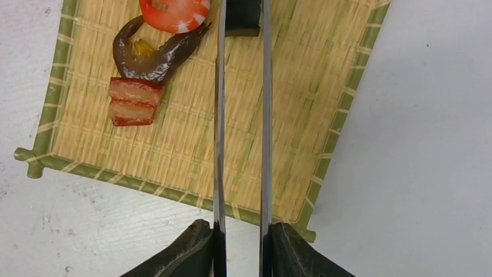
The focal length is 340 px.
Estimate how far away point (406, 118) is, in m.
0.268
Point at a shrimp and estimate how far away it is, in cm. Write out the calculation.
Pixel: (177, 19)
Edges: (143, 14), (207, 14)
Size in the image = 207 - 143 = 64 px
Real size ~ 4.3 cm
Distance from the camera = focal length * real size / size in the image = 340 * 4.3 / 64 = 22.8 cm
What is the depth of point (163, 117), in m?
0.254
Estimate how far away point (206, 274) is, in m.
0.124
